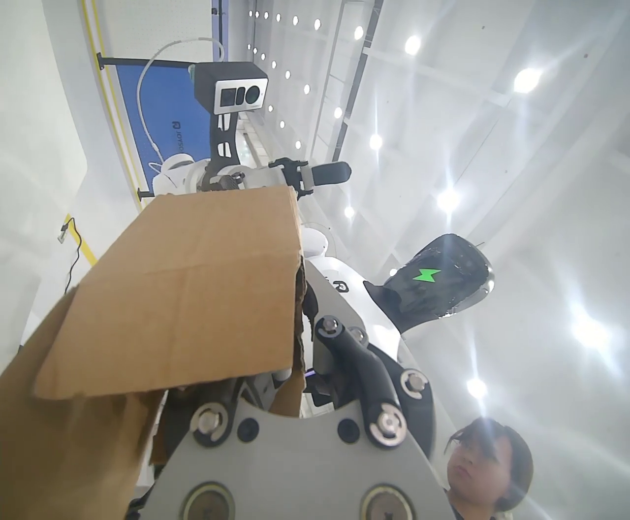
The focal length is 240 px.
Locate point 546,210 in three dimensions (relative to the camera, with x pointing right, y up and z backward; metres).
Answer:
(3.212, 0.712, -2.865)

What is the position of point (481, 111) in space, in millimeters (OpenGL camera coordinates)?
(2679, 2266, -3289)

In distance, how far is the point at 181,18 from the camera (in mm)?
1977

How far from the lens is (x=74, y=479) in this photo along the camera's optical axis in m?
0.06

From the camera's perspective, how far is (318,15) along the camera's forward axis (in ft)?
15.99

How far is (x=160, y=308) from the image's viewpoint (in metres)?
0.07

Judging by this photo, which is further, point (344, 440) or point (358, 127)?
point (358, 127)

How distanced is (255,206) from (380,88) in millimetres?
5826

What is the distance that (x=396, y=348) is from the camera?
51.1 cm

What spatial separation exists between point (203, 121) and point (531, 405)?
5786 mm

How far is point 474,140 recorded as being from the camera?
3479 mm

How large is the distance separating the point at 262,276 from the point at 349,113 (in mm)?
6368

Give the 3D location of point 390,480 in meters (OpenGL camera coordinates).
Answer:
(0.019, -0.046, -0.048)

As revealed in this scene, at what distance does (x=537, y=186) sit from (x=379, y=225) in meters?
2.66

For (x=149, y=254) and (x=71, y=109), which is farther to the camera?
(x=71, y=109)

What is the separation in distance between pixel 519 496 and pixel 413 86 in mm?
5285

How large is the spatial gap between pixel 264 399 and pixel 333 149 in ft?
21.29

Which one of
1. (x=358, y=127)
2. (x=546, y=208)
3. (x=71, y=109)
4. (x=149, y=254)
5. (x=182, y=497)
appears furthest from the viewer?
(x=358, y=127)

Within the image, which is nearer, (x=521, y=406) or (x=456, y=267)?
(x=456, y=267)

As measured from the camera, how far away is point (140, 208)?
10.194 ft

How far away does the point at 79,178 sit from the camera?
20.78 inches

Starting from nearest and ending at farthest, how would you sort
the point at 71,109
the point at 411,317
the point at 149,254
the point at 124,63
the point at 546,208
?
the point at 149,254 → the point at 411,317 → the point at 71,109 → the point at 124,63 → the point at 546,208

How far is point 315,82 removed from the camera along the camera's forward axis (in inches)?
221.59
